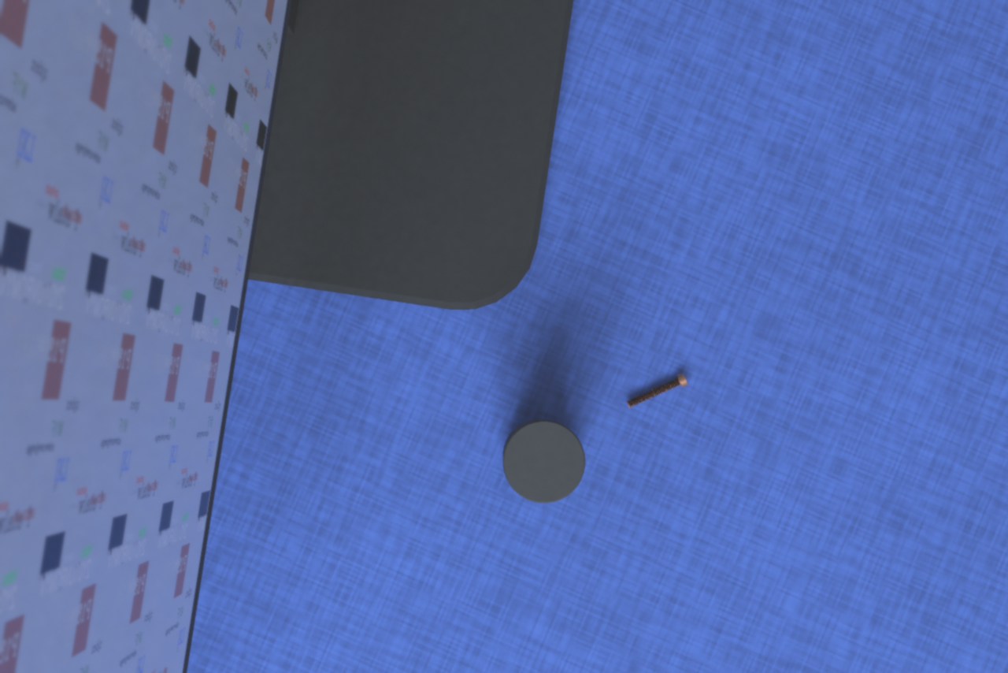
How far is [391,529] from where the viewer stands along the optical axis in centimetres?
56.0

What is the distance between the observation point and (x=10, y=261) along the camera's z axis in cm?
25.4

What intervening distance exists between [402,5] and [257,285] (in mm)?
106

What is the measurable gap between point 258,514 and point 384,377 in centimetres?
6.2

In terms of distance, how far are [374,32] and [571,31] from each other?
0.219ft

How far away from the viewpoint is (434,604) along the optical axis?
1.834 feet

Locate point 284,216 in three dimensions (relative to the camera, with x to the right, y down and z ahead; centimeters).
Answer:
(-7.3, -4.0, 55.5)

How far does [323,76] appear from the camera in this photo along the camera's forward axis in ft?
1.826

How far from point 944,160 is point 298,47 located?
8.69 inches

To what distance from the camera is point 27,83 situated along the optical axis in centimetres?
24.9

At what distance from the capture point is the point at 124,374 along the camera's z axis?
0.341 meters

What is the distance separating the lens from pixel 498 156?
0.555 m

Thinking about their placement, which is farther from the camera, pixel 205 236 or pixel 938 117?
pixel 938 117

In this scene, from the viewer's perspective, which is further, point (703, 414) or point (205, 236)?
point (703, 414)

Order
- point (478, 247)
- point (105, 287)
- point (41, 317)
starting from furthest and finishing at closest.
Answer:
point (478, 247) → point (105, 287) → point (41, 317)

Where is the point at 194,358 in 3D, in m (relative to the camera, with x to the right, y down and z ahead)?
(-0.077, 0.006, 0.414)

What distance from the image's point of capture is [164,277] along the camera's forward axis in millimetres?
366
